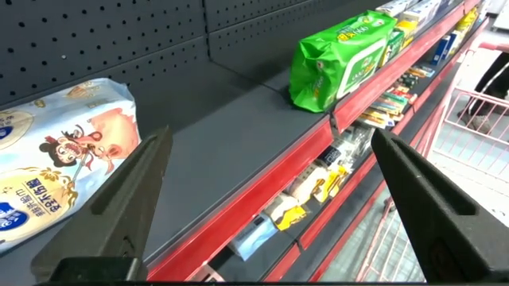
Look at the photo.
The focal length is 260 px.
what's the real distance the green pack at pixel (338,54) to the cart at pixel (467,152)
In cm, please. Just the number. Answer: 183.8
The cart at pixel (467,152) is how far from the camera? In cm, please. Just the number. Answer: 167.7
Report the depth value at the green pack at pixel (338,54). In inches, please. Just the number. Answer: 14.0
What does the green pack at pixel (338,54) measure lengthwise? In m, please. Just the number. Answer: 0.218
